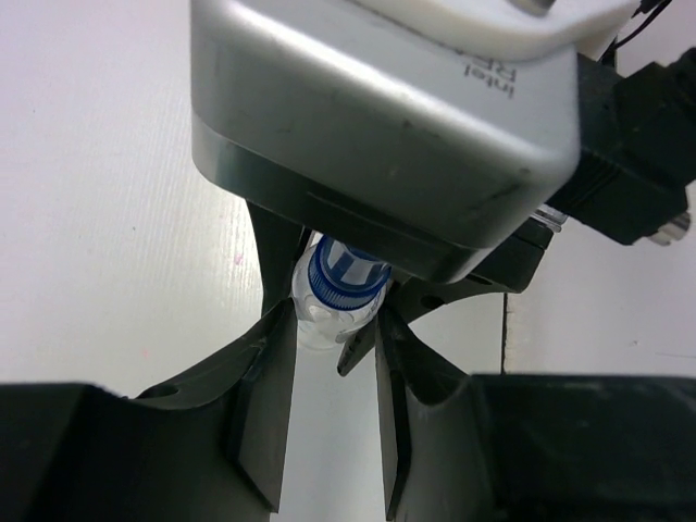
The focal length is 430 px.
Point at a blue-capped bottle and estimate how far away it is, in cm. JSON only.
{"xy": [339, 282], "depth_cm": 12.5}
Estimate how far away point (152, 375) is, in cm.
35.6
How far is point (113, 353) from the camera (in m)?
0.353
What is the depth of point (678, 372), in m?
0.449
